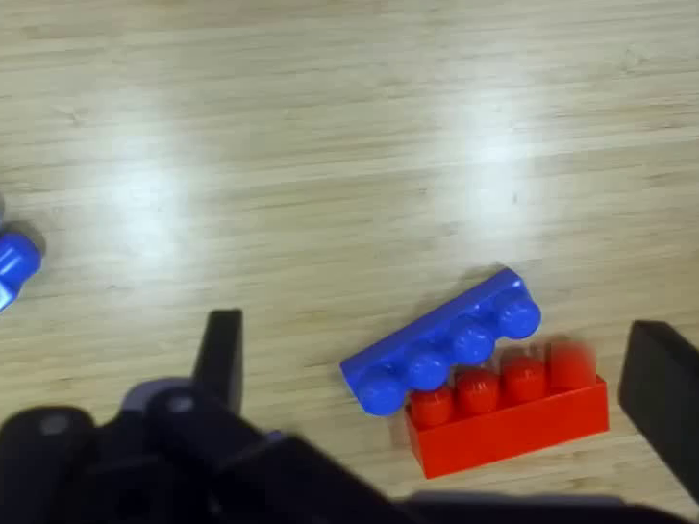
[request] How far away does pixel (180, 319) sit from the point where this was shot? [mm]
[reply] It's 429 millimeters away.
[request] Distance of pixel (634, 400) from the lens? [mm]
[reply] I'd say 161 millimeters.
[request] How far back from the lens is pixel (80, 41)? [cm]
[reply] Maybe 36.6 centimeters.
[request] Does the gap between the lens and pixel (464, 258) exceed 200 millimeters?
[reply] Yes
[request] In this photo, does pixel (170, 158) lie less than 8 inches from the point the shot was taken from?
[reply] No
